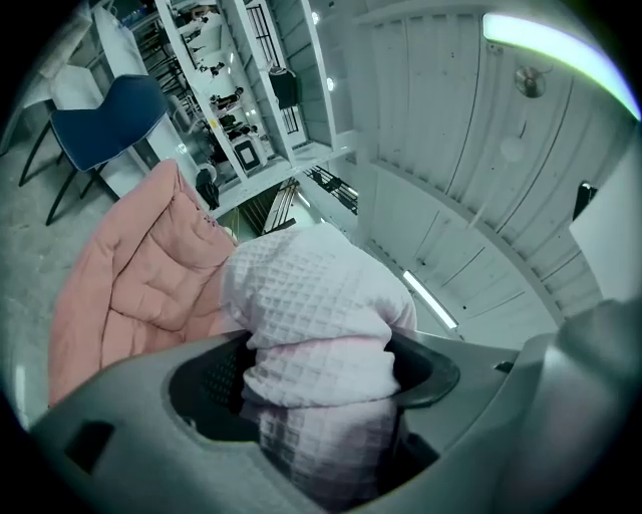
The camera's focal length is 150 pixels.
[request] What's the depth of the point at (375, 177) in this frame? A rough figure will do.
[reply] 2.2 metres
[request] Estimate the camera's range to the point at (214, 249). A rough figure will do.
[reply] 0.6 metres
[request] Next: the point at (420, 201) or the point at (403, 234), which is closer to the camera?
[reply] the point at (420, 201)
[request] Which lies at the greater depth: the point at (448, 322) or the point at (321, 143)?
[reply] the point at (448, 322)
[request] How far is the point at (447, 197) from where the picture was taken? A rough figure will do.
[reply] 1.3 metres
